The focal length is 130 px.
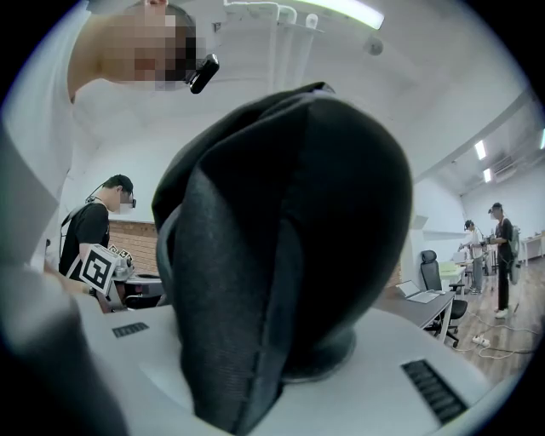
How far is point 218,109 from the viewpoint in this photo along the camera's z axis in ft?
4.406

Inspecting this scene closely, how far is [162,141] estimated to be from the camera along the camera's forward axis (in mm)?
1214

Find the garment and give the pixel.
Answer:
[280,248]
